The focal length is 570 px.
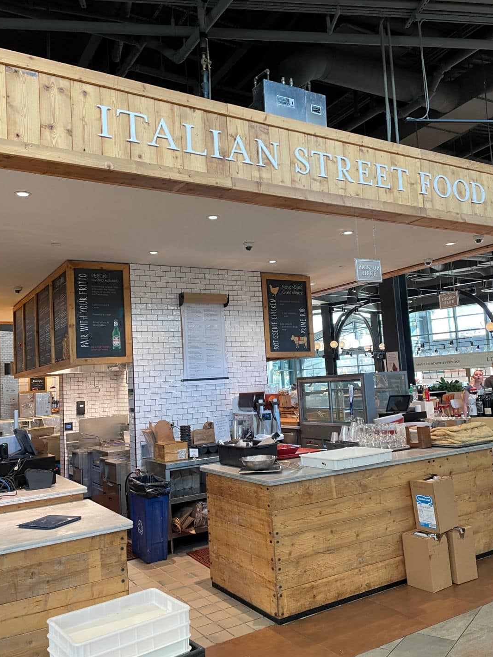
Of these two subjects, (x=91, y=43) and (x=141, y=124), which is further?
(x=91, y=43)

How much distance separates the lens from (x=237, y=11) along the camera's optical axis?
5.68m

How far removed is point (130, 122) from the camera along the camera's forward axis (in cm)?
365

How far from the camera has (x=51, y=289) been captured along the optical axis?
6.67 m

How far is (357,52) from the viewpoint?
246 inches

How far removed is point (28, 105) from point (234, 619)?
3.54 meters

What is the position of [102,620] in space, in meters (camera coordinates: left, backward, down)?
(0.65, -2.60, 1.33)

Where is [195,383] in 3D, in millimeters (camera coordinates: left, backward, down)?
(600, -6734, 648)

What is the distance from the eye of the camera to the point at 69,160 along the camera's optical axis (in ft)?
11.0

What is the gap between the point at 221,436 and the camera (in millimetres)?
6901

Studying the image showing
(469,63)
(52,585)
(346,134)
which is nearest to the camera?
(52,585)

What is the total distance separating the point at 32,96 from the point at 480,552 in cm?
481

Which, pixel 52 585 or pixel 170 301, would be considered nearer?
pixel 52 585

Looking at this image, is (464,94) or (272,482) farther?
(464,94)

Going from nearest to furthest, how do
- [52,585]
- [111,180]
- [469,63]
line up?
1. [52,585]
2. [111,180]
3. [469,63]

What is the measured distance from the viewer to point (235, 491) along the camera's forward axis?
424 centimetres

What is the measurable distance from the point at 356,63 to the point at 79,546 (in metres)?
5.48

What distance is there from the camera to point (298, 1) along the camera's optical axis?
4.60 metres

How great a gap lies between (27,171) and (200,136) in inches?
47.0

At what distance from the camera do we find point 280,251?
20.7ft

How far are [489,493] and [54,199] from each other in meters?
4.33

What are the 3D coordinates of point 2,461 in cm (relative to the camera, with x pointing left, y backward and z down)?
(192, -449, 105)

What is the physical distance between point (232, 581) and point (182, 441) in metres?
1.93
